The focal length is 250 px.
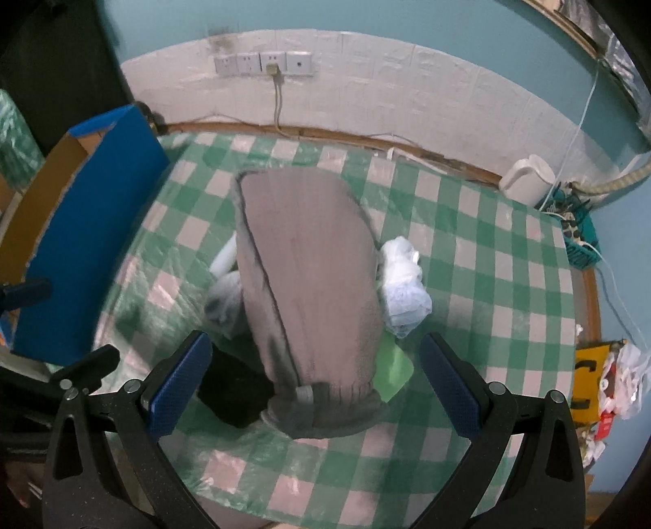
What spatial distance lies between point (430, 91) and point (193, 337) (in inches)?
31.91

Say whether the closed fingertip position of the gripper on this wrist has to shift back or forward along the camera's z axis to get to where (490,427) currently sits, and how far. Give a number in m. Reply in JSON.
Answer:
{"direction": "back", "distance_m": 0.084}

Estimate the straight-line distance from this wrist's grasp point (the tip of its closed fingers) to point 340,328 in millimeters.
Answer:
28

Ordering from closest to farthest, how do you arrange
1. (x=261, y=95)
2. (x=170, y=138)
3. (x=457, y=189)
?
(x=457, y=189) < (x=170, y=138) < (x=261, y=95)

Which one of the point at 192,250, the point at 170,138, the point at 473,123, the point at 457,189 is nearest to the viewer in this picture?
the point at 192,250

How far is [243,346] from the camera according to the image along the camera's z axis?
0.691ft

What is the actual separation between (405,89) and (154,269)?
2.518 ft

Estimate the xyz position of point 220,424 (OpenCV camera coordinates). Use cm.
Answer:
(-8.2, 13.9, 17.4)

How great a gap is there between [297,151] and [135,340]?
27.8 centimetres

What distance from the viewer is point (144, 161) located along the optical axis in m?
0.244

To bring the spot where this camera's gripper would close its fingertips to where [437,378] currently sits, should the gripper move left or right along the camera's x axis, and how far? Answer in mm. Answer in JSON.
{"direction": "right", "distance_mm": 47}

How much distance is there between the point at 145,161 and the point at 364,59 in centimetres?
63.2

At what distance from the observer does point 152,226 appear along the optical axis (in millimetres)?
238

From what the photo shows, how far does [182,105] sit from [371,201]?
0.973 meters

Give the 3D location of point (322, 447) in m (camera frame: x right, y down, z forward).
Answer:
(0.006, 0.155, 0.170)

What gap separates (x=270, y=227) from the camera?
0.580 feet

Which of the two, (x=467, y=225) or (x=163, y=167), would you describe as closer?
(x=467, y=225)

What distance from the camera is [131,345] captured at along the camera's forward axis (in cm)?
19.2

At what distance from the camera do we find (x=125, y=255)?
220 millimetres

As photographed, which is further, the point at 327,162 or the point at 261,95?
the point at 261,95

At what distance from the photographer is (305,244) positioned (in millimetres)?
173

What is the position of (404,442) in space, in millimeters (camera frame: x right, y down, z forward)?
(80, 159, 172)

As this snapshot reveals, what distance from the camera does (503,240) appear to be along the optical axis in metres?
0.253

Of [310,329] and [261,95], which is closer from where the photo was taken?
[310,329]

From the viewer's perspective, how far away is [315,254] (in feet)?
0.560

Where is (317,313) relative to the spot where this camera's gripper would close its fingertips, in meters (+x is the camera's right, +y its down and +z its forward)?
(0.000, -0.005, 0.029)

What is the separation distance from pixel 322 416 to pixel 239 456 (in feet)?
0.336
